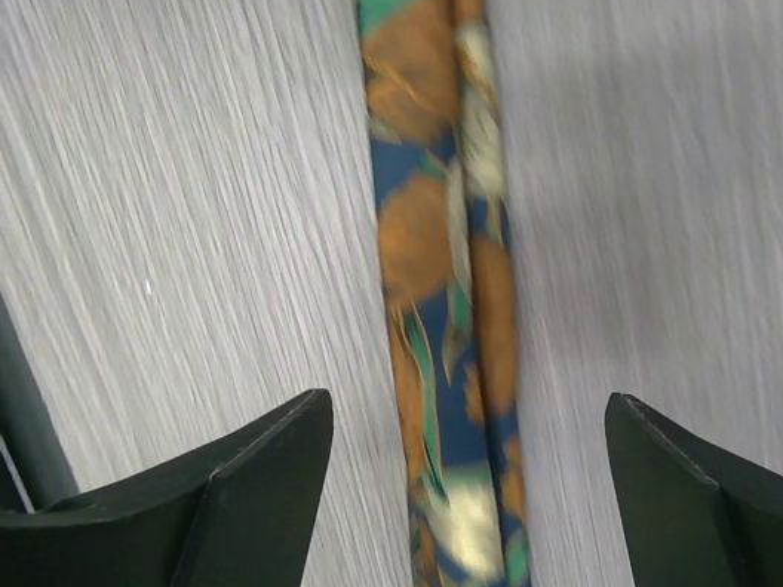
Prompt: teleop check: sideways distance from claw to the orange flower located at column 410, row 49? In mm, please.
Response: Close to 18 mm to the left.

